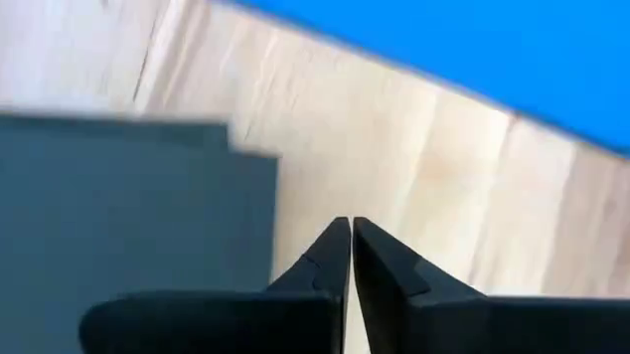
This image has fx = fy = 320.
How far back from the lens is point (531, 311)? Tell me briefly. Along the camera's viewing axis, point (531, 311) is 0.033 m out.
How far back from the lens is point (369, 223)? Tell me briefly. Along the camera's viewing axis, point (369, 223) is 0.101 m out.
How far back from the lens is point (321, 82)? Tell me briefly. Along the camera's viewing axis, point (321, 82) is 0.163 m out.
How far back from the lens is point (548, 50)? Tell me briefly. Along the camera's viewing axis, point (548, 50) is 0.191 m out.
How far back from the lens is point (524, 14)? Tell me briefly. Along the camera's viewing axis, point (524, 14) is 0.188 m out.
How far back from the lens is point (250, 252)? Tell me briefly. Along the camera's viewing axis, point (250, 252) is 0.152 m out.
